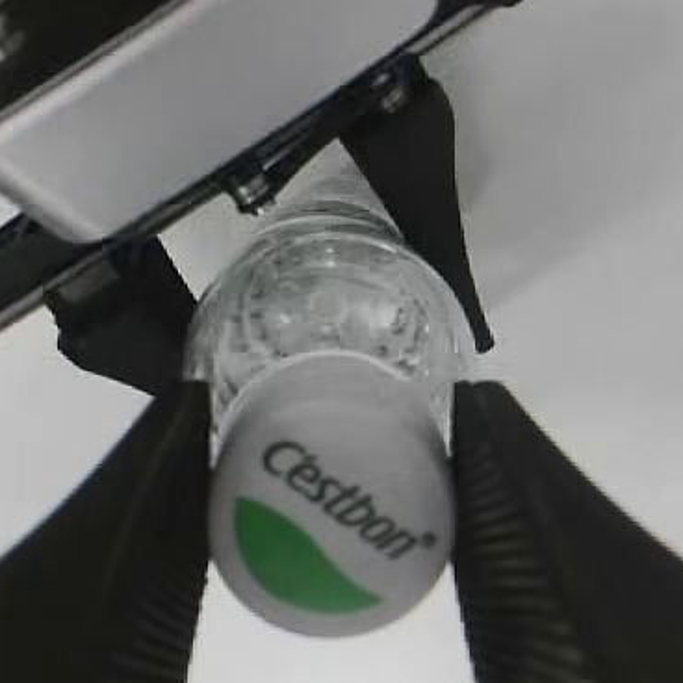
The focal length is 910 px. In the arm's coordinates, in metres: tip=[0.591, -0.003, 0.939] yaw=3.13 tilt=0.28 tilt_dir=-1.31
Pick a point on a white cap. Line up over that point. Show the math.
White cap: pixel (331, 526)
Where the gripper would land: (335, 450)
Error right in the picture ≈ 0.001 m
Error up in the picture ≈ -0.003 m
Picture right, in the arm's axes = (cos(yaw), sin(yaw)) = (cos(3.13), sin(3.13)) = (-1.000, 0.012)
Picture up, in the arm's axes = (-sin(yaw), cos(yaw)) = (-0.012, -1.000)
Move = error right * picture right + error up * picture up = 0.001 * (-1.000, 0.012) + (-0.003) * (-0.012, -1.000) = (-0.001, 0.003) m
Target = tip + move = (0.591, -0.003) + (-0.001, 0.003) = (0.590, 0.000) m
Length of the move = sqrt((-0.001)^2 + 0.003^2) = 0.003 m
Lined up to begin with (within 0.02 m)? 0.003 < 0.02, so yes
